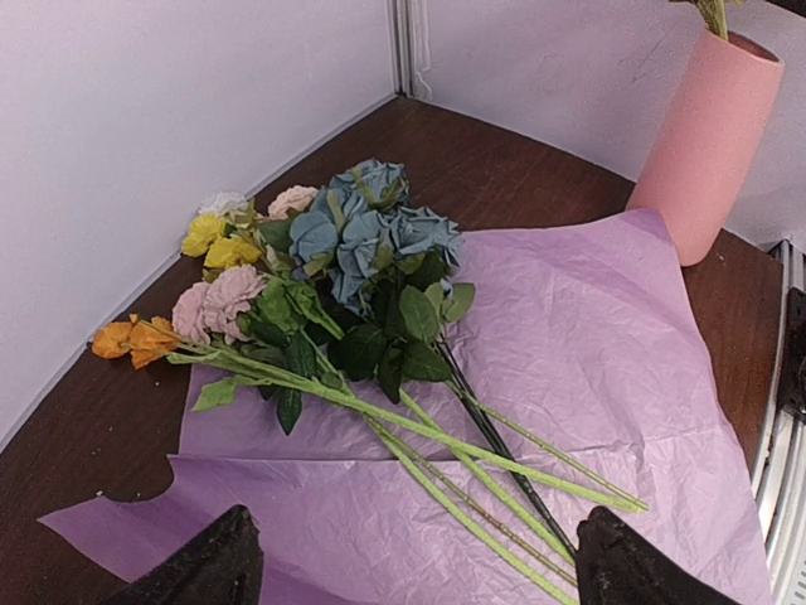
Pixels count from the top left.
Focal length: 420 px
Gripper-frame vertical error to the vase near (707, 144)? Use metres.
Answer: Up: 0.105 metres.
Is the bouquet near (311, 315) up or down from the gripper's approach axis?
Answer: Down.
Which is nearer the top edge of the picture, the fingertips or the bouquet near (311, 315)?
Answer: The bouquet near (311, 315).
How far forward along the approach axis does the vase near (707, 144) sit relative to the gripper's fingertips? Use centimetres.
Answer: Roughly 30.4 centimetres.
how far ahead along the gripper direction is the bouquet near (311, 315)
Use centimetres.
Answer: Roughly 29.9 centimetres.
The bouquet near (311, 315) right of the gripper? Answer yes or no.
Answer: No.
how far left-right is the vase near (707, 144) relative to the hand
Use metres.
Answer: Right: 0.282 metres.
